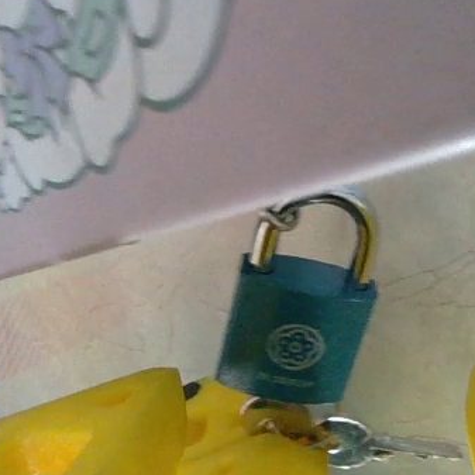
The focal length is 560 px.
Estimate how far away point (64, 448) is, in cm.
7.1
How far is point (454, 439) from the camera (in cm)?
13.7
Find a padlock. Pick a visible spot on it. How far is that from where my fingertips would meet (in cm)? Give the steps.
Where the fingertips would meet: pixel (323, 395), depth ≈ 9.3 cm
Padlock: pixel (300, 312), depth ≈ 10.2 cm
Ahead = object depth − fingertip depth = 10.2 − 9.3 = 0.9 cm
Right of the fingertips ≈ -0.4 cm
Down from the fingertips ≈ -1.2 cm
Straight-line distance = √(ahead² + right² + down²) = √(0.9² + (-0.4)² + (-1.2)²) = 1.6 cm
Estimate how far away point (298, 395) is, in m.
0.108
